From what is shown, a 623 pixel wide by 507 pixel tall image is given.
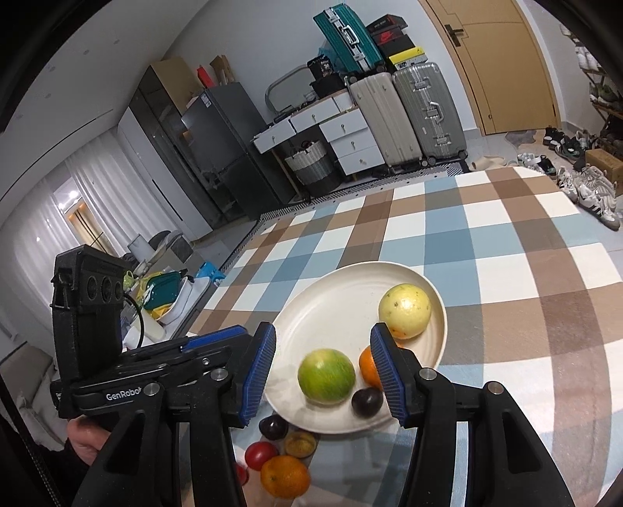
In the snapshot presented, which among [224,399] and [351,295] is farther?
[351,295]

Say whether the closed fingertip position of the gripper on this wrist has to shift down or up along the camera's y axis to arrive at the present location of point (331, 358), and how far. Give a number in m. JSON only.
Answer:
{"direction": "down", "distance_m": 0.042}

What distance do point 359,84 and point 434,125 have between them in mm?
681

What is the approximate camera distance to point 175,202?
3.438 meters

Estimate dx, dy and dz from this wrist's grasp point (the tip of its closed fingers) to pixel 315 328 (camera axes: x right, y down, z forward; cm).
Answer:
(-1.0, 4.1, 17.7)

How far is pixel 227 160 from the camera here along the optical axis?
2524 mm

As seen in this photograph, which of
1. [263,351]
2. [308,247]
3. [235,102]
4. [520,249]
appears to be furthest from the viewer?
[235,102]

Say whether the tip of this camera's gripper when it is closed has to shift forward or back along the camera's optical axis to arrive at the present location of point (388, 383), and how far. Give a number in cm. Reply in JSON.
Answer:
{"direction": "back", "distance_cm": 4.6}

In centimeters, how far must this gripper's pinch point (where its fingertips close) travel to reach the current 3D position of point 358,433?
13.2

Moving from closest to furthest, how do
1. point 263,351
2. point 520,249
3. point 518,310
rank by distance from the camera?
point 263,351
point 518,310
point 520,249

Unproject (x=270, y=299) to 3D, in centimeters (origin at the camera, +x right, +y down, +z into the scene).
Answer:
(-9.3, 5.3, 41.9)

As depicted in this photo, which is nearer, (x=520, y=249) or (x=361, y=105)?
(x=520, y=249)

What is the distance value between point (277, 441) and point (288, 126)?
7.701 ft

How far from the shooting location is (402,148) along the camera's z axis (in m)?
1.770

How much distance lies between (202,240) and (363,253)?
420.4cm

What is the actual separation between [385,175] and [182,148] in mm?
2939

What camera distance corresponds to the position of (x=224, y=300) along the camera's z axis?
50.4cm

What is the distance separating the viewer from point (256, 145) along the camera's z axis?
87.35 inches

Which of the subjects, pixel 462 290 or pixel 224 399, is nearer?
pixel 224 399

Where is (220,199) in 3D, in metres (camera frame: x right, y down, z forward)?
(-1.606, -1.102, 3.390)

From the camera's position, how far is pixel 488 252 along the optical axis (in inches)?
10.20

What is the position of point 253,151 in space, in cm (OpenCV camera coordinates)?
(-78.9, -135.1, 241.4)

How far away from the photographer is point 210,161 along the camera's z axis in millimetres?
2627

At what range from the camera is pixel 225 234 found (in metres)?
3.321

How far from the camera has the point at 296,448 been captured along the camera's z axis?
0.566ft

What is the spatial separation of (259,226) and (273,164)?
769 mm

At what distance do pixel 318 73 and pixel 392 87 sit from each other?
0.650 m
